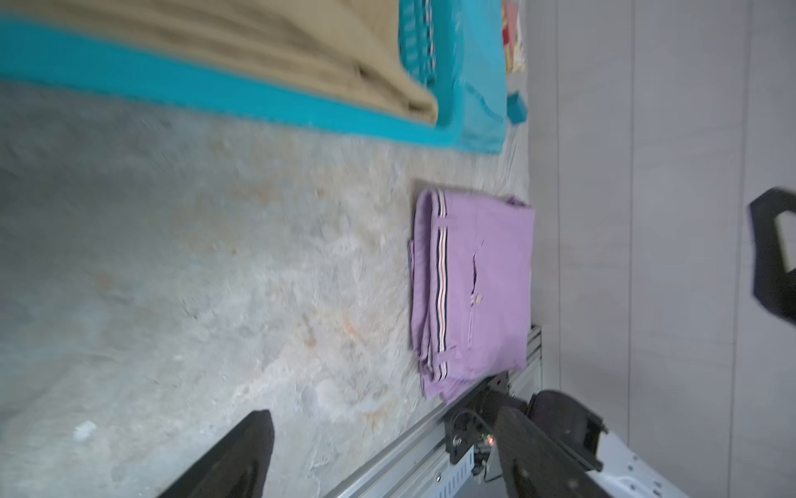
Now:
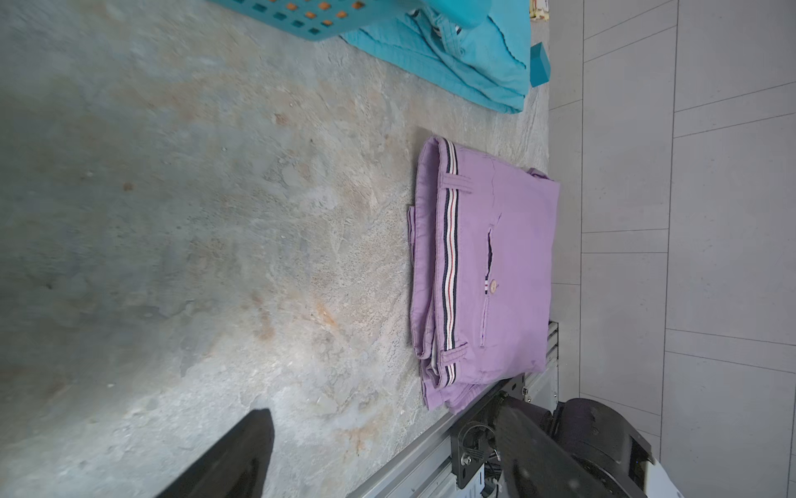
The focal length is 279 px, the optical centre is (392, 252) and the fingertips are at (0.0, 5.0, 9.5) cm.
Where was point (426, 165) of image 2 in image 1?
[422, 210]
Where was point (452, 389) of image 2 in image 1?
[444, 383]
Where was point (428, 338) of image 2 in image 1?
[425, 343]
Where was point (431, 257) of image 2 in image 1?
[427, 280]
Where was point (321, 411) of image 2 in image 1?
[347, 398]
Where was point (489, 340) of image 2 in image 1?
[475, 343]
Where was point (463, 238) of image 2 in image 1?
[452, 264]
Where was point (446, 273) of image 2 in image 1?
[439, 292]
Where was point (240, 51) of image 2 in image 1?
[295, 151]
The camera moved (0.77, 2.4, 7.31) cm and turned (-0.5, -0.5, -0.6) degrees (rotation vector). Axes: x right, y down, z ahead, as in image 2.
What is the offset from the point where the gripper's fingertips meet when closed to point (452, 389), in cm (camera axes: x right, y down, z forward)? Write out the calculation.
In image 1: (444, 383)
Lens distortion: small
Without the rotation = (444, 383) rotated by (0.5, 0.5, 0.6) degrees = (445, 381)
Disparity in y = 381 - 389 = -8 px, too small to triangulate
Estimated depth ≈ 29.5 cm
Right of the camera ≈ 6.3 cm
Down from the camera ≈ 13.6 cm
From the fingertips = (right, down, depth) - fingertips = (6.3, 13.6, 29.5) - (0.0, 5.0, 9.5) = (6.3, 8.6, 20.0) cm
Would closing now pinch that exact spot? no
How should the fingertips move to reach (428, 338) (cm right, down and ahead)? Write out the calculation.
In image 1: (425, 343)
Lens distortion: small
Without the rotation = (425, 343) rotated by (0.5, 0.5, 0.6) degrees = (426, 341)
Disparity in y = 341 - 338 = 3 px, too small to triangulate
Estimated depth ≈ 25.6 cm
Right of the camera ≈ 3.3 cm
Down from the camera ≈ 7.4 cm
From the fingertips = (right, down, depth) - fingertips = (3.3, 7.4, 25.6) - (0.0, 5.0, 9.5) = (3.3, 2.4, 16.1) cm
Would closing now pinch that exact spot? no
